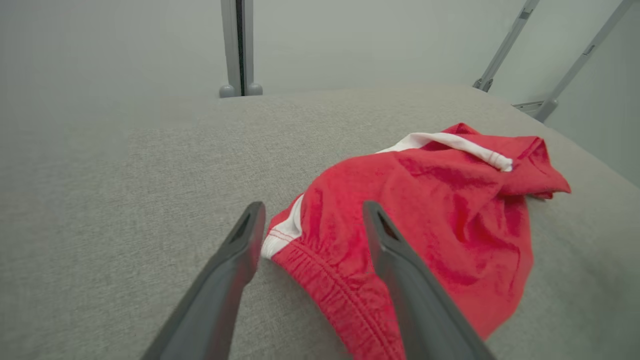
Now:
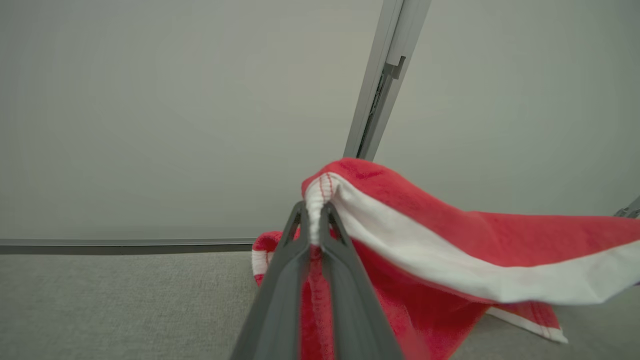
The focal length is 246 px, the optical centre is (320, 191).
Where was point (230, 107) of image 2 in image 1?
[131, 31]
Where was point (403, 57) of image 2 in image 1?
out of view
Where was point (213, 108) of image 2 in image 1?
[116, 34]
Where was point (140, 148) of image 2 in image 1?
[63, 83]
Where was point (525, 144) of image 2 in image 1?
[397, 36]
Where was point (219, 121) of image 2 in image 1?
[125, 46]
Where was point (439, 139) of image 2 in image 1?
[322, 39]
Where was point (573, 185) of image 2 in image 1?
[450, 71]
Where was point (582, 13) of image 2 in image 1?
out of view
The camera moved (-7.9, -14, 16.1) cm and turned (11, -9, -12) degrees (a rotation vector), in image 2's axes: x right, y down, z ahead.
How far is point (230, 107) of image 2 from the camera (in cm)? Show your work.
In image 1: (131, 31)
Lens distortion: too large to triangulate
Estimated depth ≈ 40.8 cm
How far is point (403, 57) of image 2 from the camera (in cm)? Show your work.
In image 1: out of view, so can't triangulate
Estimated depth ≈ 40.7 cm
